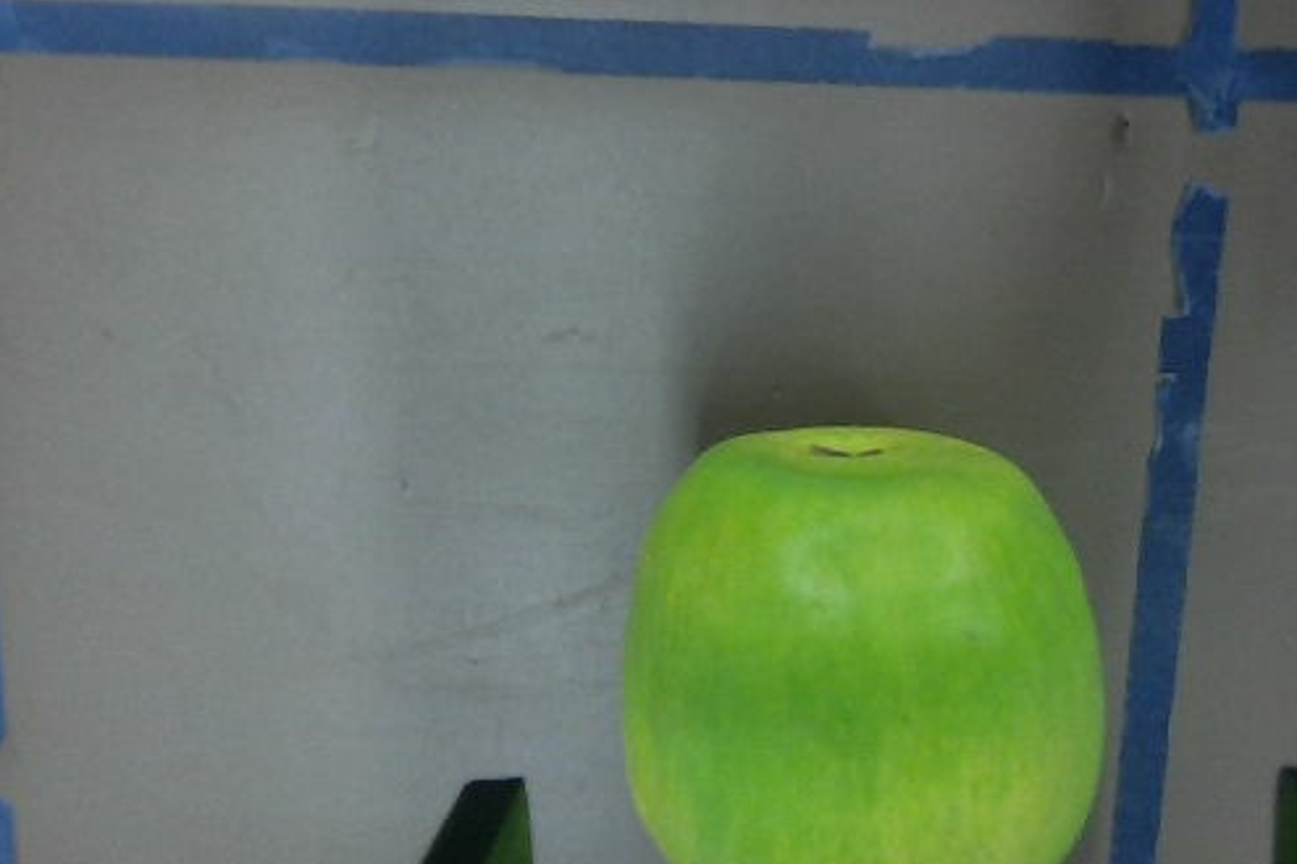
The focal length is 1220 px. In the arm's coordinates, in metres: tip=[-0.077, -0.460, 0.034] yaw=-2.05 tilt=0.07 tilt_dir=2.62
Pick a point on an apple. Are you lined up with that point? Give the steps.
Apple: at (862, 686)
Spot straight below the gripper: (887, 740)
Error right in the picture ≈ -0.003 m
Error up in the picture ≈ 0.008 m
Picture right, in the arm's axes = (cos(yaw), sin(yaw)) = (cos(-2.05), sin(-2.05)) = (-0.461, -0.887)
Picture up, in the arm's axes = (-sin(yaw), cos(yaw)) = (0.887, -0.461)
Move = error right · picture right + error up · picture up = -0.003 · (-0.461, -0.887) + 0.008 · (0.887, -0.461) = (0.008, -0.001) m
New position = tip + move = (-0.077, -0.460) + (0.008, -0.001) = (-0.069, -0.461) m
Length of the move = √(0.008² + (-0.001)²) = 0.008 m
Lined up (within 0.02 m)? 0.008 < 0.02, so yes
